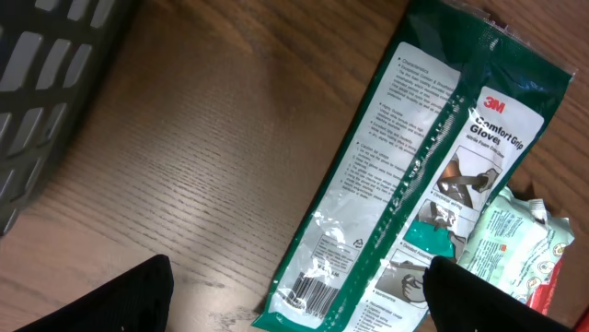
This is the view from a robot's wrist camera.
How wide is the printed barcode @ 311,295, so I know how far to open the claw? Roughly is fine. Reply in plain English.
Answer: Side to side, the width of the printed barcode @ 311,295 is about 4 centimeters.
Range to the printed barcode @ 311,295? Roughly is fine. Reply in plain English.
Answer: The image puts the printed barcode @ 311,295 at a depth of 25 centimeters.
